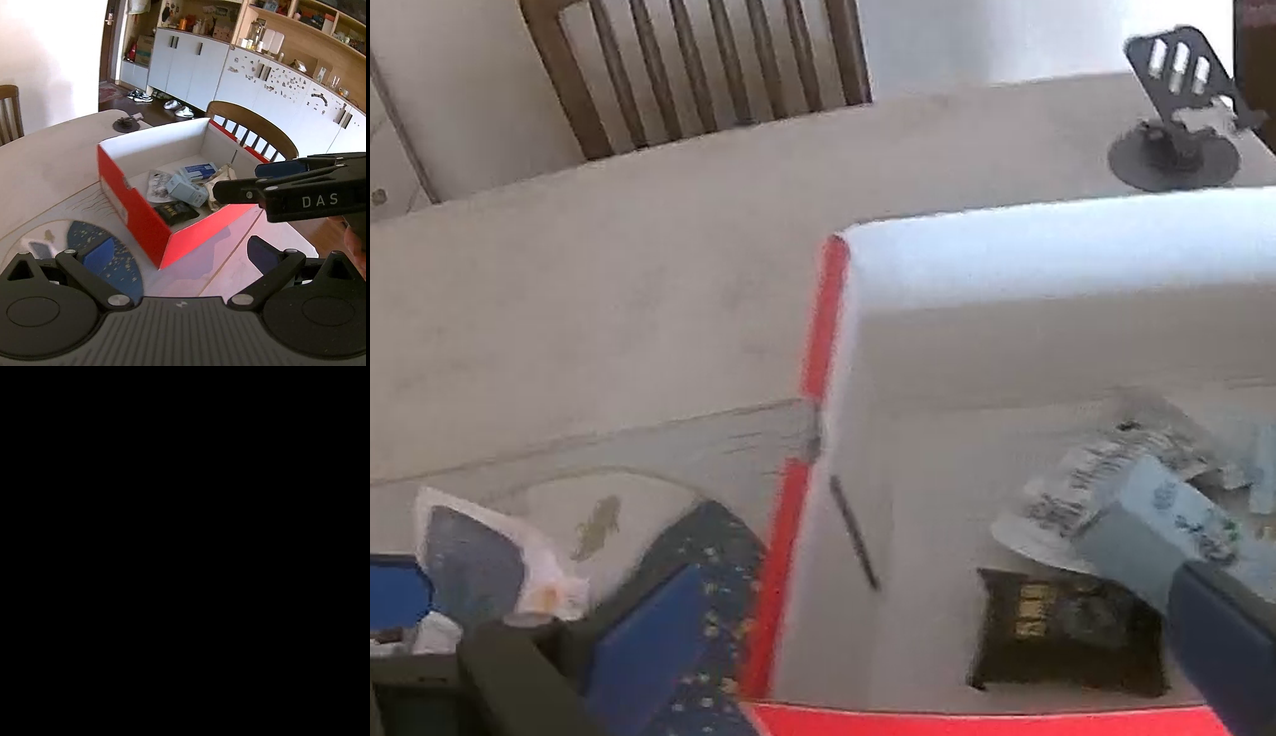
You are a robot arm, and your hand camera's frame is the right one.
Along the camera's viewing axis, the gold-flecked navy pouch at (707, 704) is 35.9 centimetres out.
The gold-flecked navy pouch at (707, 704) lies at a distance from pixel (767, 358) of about 20.0 centimetres.
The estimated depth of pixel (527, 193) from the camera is 70.7 centimetres.
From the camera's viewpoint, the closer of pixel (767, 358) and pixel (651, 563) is pixel (651, 563).
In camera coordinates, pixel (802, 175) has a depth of 62.4 centimetres.
